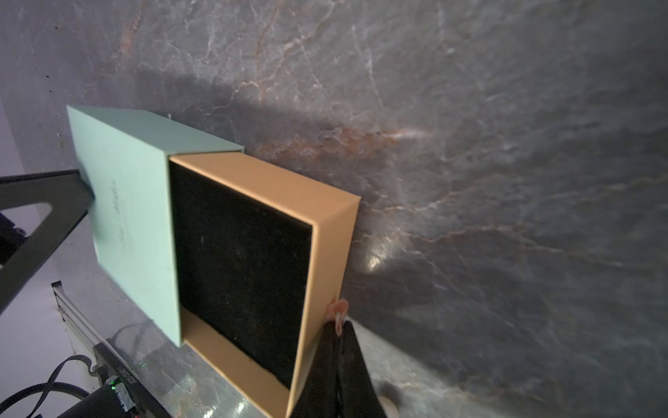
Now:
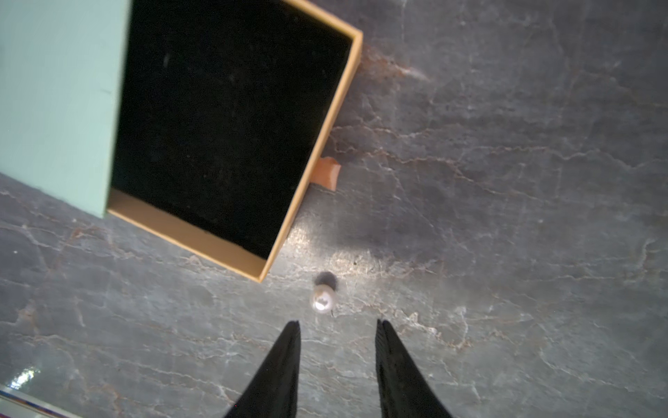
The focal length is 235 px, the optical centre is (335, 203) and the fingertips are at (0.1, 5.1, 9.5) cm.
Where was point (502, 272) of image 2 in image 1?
out of view
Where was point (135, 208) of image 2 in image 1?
[201, 336]
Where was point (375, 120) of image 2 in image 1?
[380, 199]
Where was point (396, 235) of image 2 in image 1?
[457, 338]
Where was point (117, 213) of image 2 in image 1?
[189, 343]
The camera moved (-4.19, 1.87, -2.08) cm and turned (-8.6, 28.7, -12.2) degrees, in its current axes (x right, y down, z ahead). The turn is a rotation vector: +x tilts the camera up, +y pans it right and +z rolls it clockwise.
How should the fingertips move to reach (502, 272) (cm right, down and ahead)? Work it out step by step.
Same point in image 1: out of view, so can't triangulate
Depth by eye ~ 11.8 cm
Right of the camera ~ 8.4 cm
Down from the camera ~ 3.2 cm
Offset = (right, down, depth) - fingertips = (8.4, 3.2, 11.8) - (0.1, 5.1, 9.5) = (8.3, -1.9, 2.3) cm
Between the fingers? no
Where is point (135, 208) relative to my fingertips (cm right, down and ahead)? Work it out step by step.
Same point in image 1: (201, 336)
Lens distortion: small
With the camera's turn undone = (201, 336) rotated by (8.6, -28.7, 12.2) degrees = (-63, 298)
Shift in x = -63 - 135 = -198 px
Pixels from centre = -63 - 335 = -398 px
Depth = (focal length * move right - pixels from centre * move ahead) / shift = (235 * (-4.19) - (-398) * (-2.08)) / (-198) = (-984.65 - 827.84) / (-198) = -1812.49 / (-198) = 9.2 cm
Right of the camera = (x - centre x) * depth / focal length = (135 - 335) * 9.2 / 235 = -7.8 cm
Down from the camera = (y - centre y) * depth / focal length = (208 - 203) * 9.2 / 235 = 0.2 cm
Offset = (right, down, depth) - fingertips = (-7.8, 0.2, 9.2) - (0.1, 5.1, 9.5) = (-7.9, -4.9, -0.3) cm
Between the fingers? no
